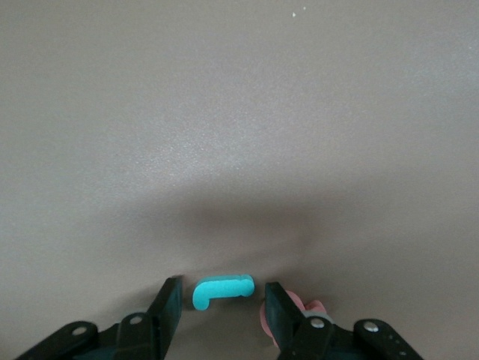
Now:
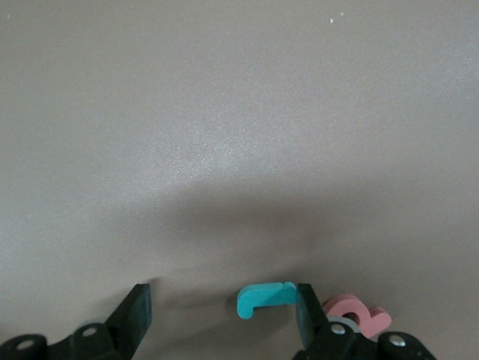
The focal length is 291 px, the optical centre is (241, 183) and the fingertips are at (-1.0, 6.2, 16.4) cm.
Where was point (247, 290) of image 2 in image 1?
[203, 282]
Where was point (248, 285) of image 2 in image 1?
[206, 277]
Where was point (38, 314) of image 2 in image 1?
out of view
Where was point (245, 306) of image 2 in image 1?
[201, 297]
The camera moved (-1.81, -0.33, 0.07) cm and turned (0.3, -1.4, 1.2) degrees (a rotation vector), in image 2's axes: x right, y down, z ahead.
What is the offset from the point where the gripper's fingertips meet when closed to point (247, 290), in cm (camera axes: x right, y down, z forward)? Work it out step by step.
In image 1: (203, 282)
Lens distortion: small
Corrected for the turn = (203, 282) rotated by (-0.3, 1.4, -1.2) degrees = (212, 284)
Shift in x = 212 − 247 = -35 px
Pixels from centre = 212 − 241 = -29 px
Depth = (focal length × move right − pixels from centre × move ahead) / shift = (291 × (-1.81) − (-29) × 0.07) / (-35) = (-526.71 − (-2.03)) / (-35) = -524.68 / (-35) = 15.0 cm
Right of the camera = (x − centre x) × depth / focal length = (247 − 241) × 15.0 / 291 = 0.3 cm
Down from the camera = (y − centre y) × depth / focal length = (290 − 183) × 15.0 / 291 = 5.5 cm
From the fingertips = (right, down, depth) − fingertips = (0.3, 5.5, 15.0) − (-1.0, 6.2, 16.4) = (1.3, -0.7, -1.4) cm
Between the fingers? yes
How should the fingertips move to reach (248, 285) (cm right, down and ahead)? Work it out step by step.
In image 1: (206, 277)
Lens distortion: small
Corrected for the turn = (206, 277) rotated by (-0.3, 1.4, -1.2) degrees = (215, 279)
Shift in x = 215 − 248 = -33 px
Pixels from centre = 215 − 241 = -26 px
Depth = (focal length × move right − pixels from centre × move ahead) / shift = (291 × (-1.81) − (-26) × 0.07) / (-33) = (-526.71 − (-1.82)) / (-33) = -524.89 / (-33) = 15.9 cm
Right of the camera = (x − centre x) × depth / focal length = (248 − 241) × 15.9 / 291 = 0.4 cm
Down from the camera = (y − centre y) × depth / focal length = (285 − 183) × 15.9 / 291 = 5.6 cm
From the fingertips = (right, down, depth) − fingertips = (0.4, 5.6, 15.9) − (-1.0, 6.2, 16.4) = (1.4, -0.6, -0.5) cm
Between the fingers? yes
